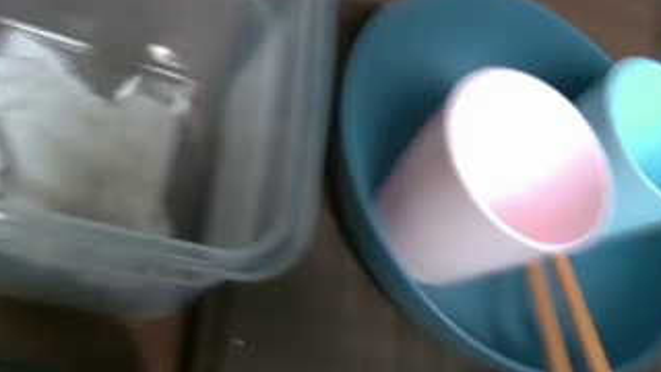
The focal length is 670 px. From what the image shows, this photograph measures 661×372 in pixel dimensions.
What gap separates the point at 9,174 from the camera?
0.755 ft

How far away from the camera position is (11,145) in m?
0.234

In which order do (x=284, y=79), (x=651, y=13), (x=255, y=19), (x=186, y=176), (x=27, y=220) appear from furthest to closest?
(x=651, y=13), (x=186, y=176), (x=255, y=19), (x=284, y=79), (x=27, y=220)

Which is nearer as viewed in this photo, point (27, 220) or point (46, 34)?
point (27, 220)

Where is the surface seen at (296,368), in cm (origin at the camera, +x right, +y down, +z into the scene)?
(-1.4, 7.5, 27.3)

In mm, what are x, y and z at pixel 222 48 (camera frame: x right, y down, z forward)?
(-45, -57, 283)

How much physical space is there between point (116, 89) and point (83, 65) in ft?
0.055

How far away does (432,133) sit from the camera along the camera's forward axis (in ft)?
0.850

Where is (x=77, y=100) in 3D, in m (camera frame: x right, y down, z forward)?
(-0.091, -0.031, 0.242)

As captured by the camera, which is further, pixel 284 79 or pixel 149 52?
pixel 149 52

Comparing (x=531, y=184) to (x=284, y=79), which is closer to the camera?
(x=284, y=79)

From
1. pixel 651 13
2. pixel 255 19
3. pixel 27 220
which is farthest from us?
pixel 651 13

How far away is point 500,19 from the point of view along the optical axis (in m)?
0.364

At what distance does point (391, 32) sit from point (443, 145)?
9.7 centimetres

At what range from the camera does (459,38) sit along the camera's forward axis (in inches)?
14.33

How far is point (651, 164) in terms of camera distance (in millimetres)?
337

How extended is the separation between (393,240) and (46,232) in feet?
0.520

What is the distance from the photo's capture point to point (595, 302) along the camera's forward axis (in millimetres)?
340

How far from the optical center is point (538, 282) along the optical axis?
29.0 centimetres

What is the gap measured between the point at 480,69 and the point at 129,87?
0.641 ft

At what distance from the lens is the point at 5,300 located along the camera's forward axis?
0.238 meters

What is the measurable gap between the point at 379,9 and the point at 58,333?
24.0cm

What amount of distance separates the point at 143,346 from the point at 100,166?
71 millimetres
